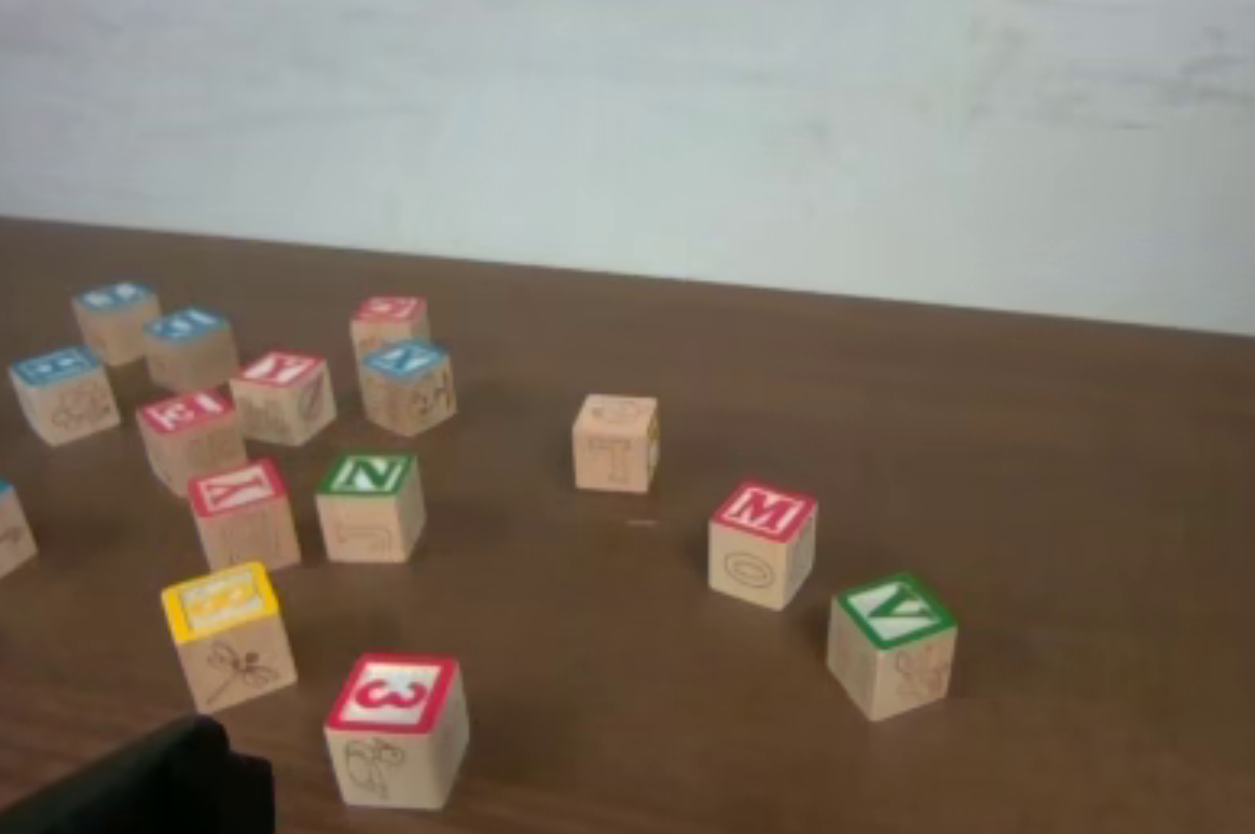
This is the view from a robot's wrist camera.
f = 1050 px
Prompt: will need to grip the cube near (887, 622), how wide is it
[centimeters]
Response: Around 4.2 centimeters.

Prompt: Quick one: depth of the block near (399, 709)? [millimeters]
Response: Around 291 millimeters.

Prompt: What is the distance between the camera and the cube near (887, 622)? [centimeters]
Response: Around 32.9 centimeters.

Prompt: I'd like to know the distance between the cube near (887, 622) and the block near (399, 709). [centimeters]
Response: Around 14.6 centimeters.

